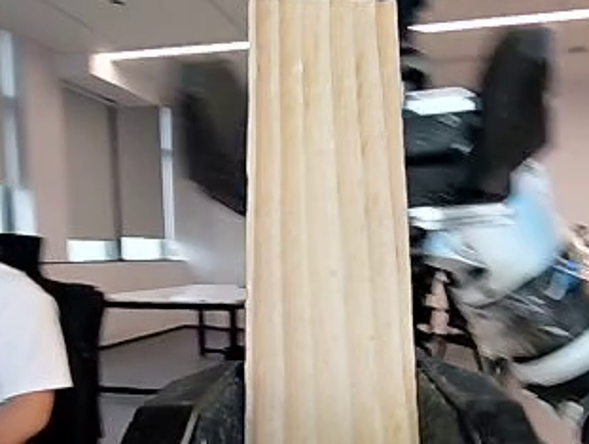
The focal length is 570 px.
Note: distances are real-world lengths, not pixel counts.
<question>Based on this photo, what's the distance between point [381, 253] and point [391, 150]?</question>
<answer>2.0 centimeters</answer>
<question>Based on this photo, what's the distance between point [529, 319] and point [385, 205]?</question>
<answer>21.0 centimeters</answer>
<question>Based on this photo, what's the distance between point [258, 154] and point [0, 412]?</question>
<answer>124.6 centimeters</answer>
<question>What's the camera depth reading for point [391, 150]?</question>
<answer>10.9 centimeters</answer>
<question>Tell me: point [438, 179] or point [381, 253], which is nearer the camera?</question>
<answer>point [381, 253]</answer>
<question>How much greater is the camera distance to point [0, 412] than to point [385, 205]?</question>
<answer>103.0 centimeters</answer>
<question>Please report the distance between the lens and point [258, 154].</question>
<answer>11.0 centimeters</answer>
